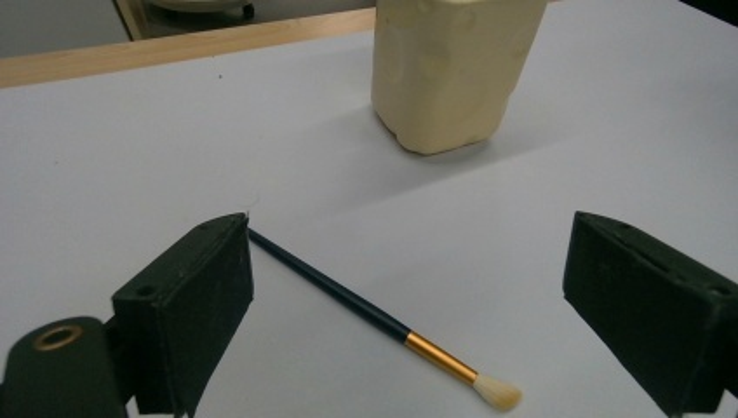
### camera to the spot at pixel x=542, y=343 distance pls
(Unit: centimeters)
19.0

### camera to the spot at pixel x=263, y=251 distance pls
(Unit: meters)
0.215

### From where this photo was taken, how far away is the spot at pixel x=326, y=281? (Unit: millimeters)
203

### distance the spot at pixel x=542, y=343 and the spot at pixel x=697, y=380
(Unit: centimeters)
13.6

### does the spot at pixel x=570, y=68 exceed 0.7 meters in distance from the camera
No

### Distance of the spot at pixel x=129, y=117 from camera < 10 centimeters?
No

